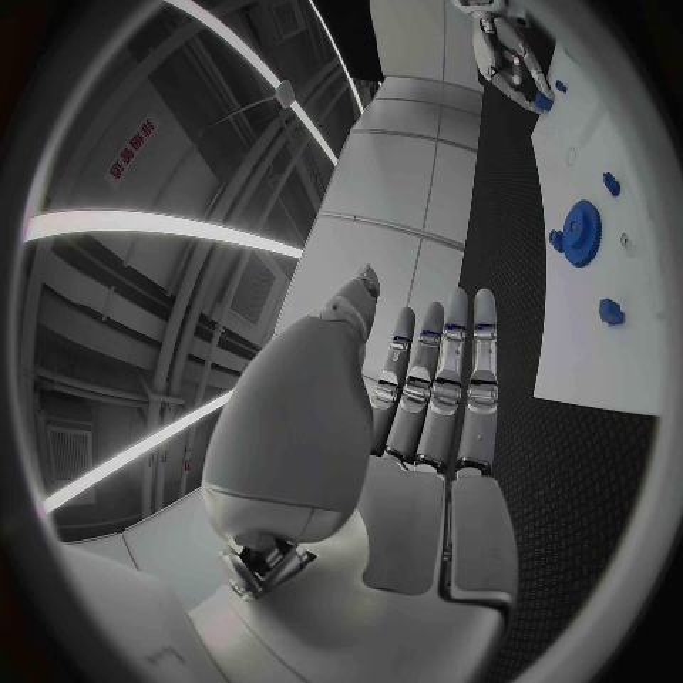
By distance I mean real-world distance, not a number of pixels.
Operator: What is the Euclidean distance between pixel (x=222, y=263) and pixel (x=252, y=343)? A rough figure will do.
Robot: 126cm
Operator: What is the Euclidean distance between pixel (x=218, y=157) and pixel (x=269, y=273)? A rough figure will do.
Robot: 161cm
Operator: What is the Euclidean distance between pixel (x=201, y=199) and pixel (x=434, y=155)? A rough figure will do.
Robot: 232cm
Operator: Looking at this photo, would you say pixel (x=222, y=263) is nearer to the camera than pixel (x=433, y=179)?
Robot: no
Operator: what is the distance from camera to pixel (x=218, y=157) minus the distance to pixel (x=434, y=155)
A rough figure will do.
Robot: 37cm
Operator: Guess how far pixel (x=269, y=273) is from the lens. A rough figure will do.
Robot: 289cm
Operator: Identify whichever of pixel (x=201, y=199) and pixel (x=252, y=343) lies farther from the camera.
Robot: pixel (x=252, y=343)
